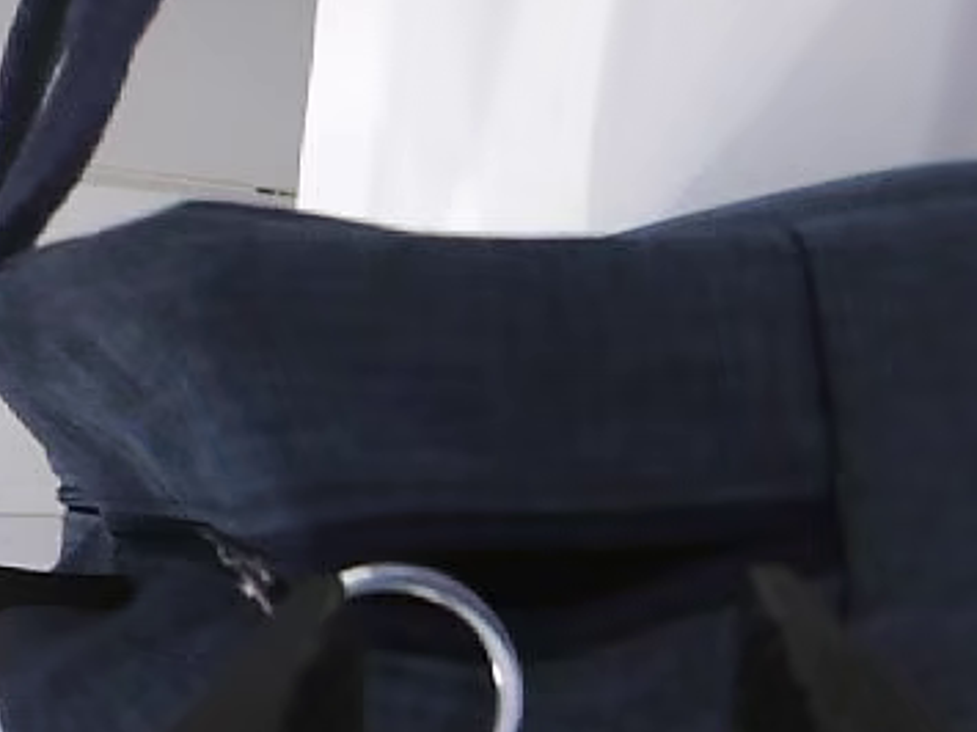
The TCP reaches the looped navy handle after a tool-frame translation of 72 mm to the left, 22 mm up and 107 mm forward.
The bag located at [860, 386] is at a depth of 191 mm.
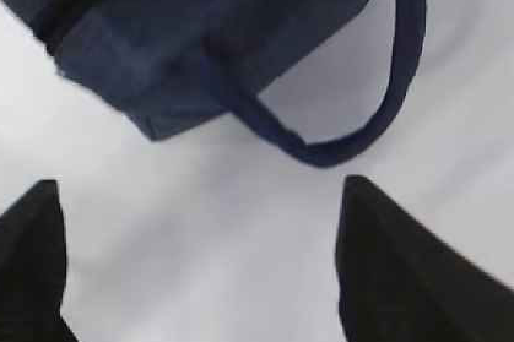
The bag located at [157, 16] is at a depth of 270 mm.
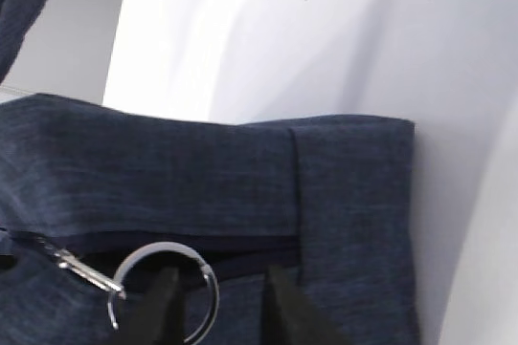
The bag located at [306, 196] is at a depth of 166 mm.
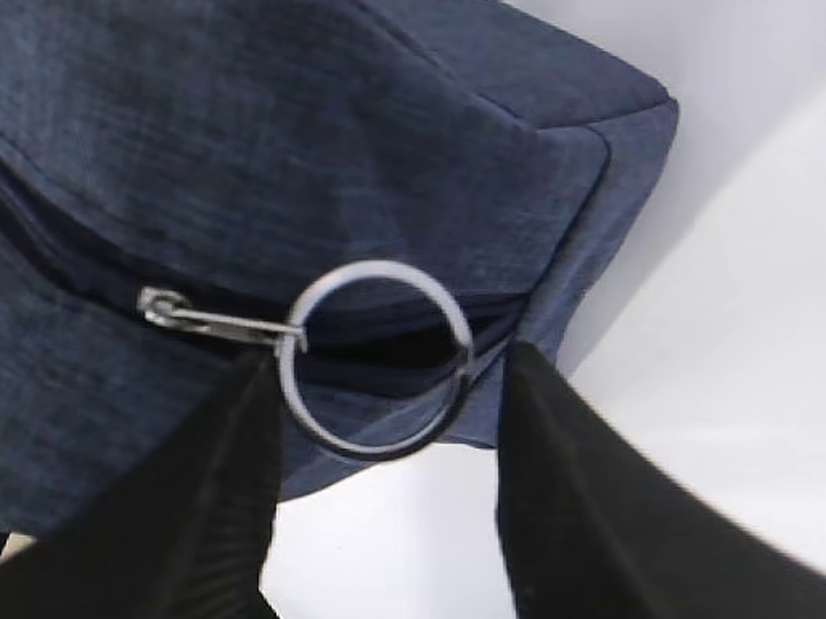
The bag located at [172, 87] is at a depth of 113 mm.
